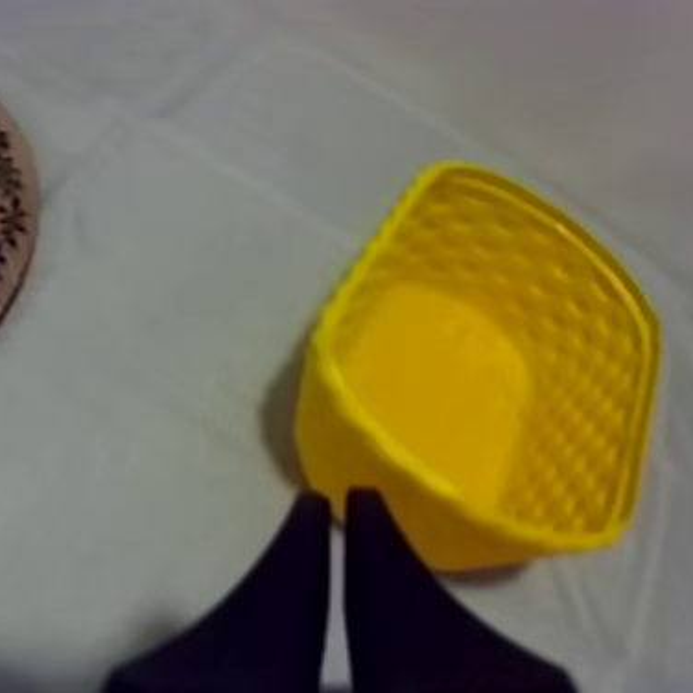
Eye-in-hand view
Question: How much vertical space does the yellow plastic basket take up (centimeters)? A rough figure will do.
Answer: ~11 centimetres

